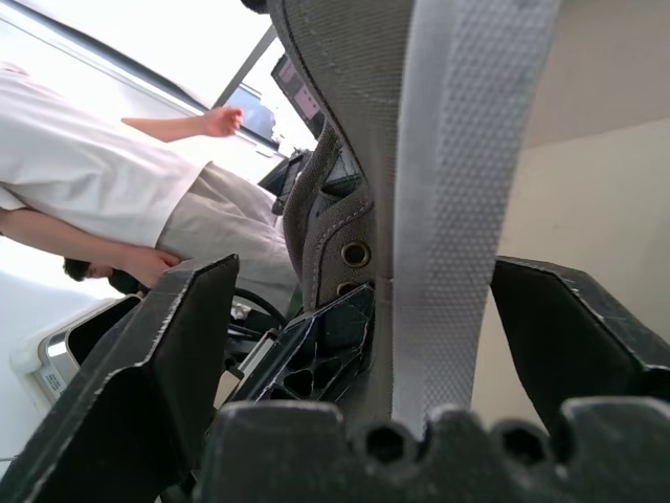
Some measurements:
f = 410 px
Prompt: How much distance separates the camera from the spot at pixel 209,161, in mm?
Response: 1014

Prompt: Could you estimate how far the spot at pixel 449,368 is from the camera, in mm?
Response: 81

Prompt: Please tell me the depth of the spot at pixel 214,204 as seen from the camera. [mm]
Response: 955

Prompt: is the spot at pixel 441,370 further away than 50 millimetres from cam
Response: yes

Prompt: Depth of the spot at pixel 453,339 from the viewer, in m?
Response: 0.078

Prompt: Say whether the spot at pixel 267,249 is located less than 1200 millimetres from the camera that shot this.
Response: yes

